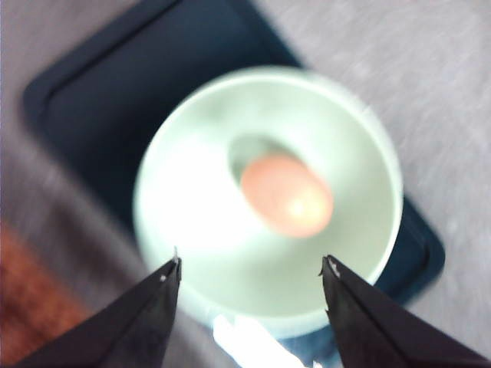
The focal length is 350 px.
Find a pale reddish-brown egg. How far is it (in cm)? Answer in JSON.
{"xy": [290, 197], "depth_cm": 20.8}
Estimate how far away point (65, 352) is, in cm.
7.3
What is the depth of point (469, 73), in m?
0.26
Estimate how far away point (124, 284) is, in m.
0.22
